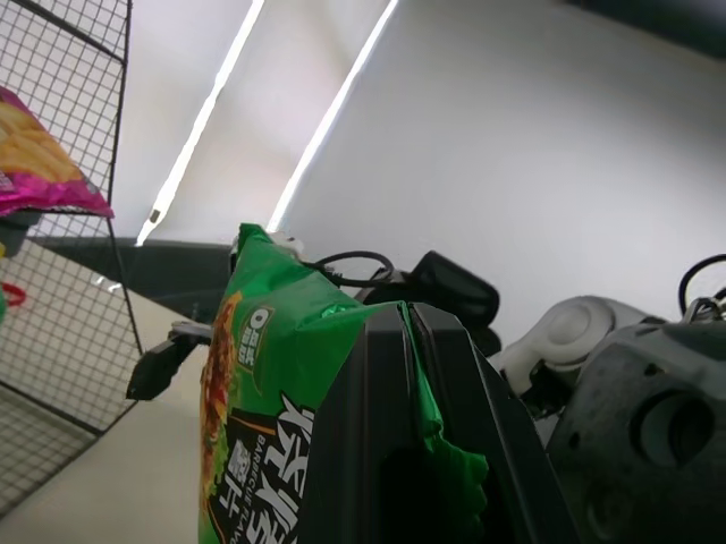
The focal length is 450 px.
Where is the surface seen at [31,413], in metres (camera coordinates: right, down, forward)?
(-0.315, 0.131, 0.418)

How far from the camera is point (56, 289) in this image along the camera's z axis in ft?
2.15

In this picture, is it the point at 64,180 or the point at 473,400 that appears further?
the point at 64,180

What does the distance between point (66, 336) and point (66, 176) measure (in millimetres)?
307

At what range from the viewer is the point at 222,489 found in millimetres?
158

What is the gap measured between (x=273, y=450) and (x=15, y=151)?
31.0cm

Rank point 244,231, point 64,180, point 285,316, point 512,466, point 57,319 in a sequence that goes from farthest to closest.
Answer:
point 57,319
point 64,180
point 244,231
point 285,316
point 512,466

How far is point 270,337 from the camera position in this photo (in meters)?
0.14

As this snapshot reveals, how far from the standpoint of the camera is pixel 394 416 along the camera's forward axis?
0.06m

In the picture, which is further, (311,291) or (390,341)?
(311,291)

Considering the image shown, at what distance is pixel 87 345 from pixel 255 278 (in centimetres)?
49.2

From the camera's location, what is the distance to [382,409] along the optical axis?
65mm

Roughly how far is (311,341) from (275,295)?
47 mm

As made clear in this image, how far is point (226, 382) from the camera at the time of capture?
0.17 meters

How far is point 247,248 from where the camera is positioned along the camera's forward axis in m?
0.23

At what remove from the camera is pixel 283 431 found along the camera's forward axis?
5.21 inches

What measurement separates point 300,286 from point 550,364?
0.818 ft

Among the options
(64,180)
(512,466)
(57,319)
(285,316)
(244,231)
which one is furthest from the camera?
(57,319)

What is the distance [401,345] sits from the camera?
0.249 ft

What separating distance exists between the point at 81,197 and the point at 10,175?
6.5cm

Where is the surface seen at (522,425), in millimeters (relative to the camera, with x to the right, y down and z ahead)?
(24, 22, 66)

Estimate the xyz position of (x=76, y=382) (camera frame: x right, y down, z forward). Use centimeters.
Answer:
(-31.7, 11.9, 48.9)

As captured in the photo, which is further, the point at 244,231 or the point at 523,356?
the point at 523,356
